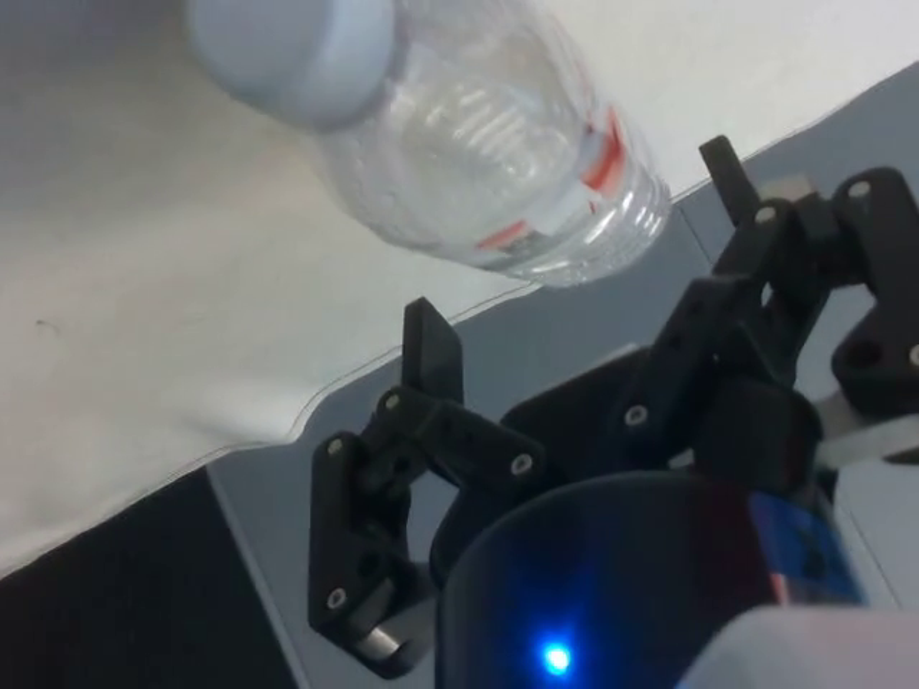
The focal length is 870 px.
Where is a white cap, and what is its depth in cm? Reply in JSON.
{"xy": [308, 61], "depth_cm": 14.0}
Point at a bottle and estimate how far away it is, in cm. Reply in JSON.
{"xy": [461, 128], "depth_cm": 17.4}
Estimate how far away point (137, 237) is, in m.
0.268
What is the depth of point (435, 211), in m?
0.193
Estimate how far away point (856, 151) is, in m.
1.061
